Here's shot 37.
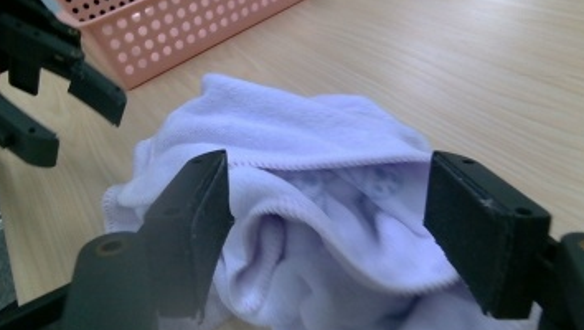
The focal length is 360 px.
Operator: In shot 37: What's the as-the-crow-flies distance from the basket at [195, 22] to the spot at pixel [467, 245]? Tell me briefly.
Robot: Around 389 mm.
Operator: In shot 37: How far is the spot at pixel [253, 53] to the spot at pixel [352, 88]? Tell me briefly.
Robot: 135 mm
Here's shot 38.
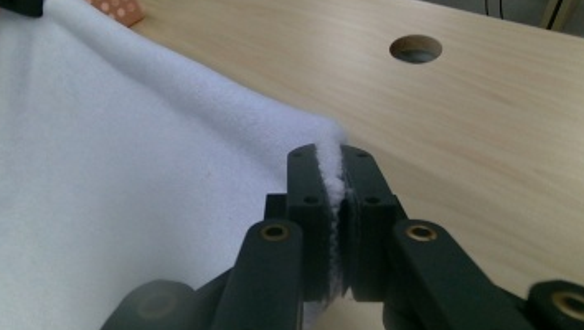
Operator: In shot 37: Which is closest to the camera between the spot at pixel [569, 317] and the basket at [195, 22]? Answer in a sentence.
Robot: The spot at pixel [569, 317] is closer to the camera.
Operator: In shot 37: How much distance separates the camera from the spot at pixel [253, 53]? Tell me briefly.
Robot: 402 mm or so.
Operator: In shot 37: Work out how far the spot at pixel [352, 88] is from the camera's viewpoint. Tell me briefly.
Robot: Roughly 329 mm from the viewpoint.
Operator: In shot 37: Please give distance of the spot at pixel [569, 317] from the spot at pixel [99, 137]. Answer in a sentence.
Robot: The distance is about 367 mm.
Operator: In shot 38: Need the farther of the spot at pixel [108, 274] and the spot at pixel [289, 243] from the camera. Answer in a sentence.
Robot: The spot at pixel [108, 274] is more distant.
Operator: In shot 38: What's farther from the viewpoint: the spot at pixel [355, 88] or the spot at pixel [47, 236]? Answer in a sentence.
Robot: The spot at pixel [355, 88] is further away.
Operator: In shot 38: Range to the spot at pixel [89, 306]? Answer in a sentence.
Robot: It's 201 mm away.
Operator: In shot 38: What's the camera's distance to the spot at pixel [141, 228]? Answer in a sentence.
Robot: The camera is 199 mm from the spot at pixel [141, 228].
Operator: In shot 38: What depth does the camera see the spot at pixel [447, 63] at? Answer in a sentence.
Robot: The camera is 324 mm from the spot at pixel [447, 63].
